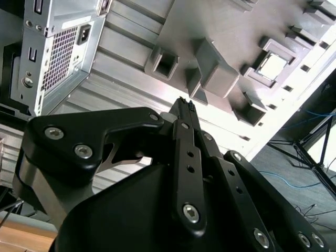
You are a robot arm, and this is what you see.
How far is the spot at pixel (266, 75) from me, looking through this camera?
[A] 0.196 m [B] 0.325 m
[B]
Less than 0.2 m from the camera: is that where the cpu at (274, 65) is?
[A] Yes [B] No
[B]
